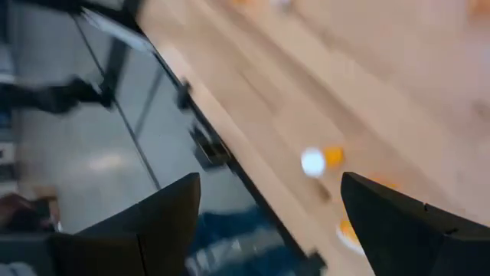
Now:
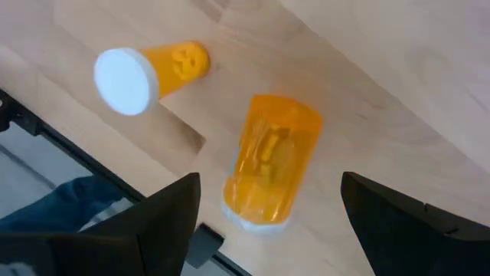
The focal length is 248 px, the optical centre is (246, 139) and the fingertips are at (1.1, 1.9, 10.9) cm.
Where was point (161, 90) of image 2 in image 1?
[327, 167]
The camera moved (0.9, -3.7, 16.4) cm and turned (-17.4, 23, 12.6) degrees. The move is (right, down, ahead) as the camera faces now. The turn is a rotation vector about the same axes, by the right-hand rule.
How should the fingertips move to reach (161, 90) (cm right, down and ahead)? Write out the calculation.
Same point in image 1: (327, 167)
Lens distortion: small
Without the rotation = (327, 167) rotated by (17.4, -23, -12.6) degrees = (221, 84)
Parallax in x = 221 - 161 = 60 px
Pixels from centre = 221 - 246 = -25 px
Depth = (focal length * move right - pixels from centre * move ahead) / parallax = (248 * 0.9 - (-25) * 16.4) / 60 = (223.2 - (-410)) / 60 = 633.2 / 60 = 10.6 cm
Right of the camera = (x - centre x) * depth / focal length = (161 - 246) * 10.6 / 248 = -3.6 cm
Down from the camera = (y - centre y) * depth / focal length = (90 - 139) * 10.6 / 248 = -2.1 cm
From the fingertips = (right, down, depth) - fingertips = (-3.6, -2.1, 10.6) - (1.1, 1.9, 10.9) = (-4.7, -4.0, -0.3) cm
Between the fingers? no
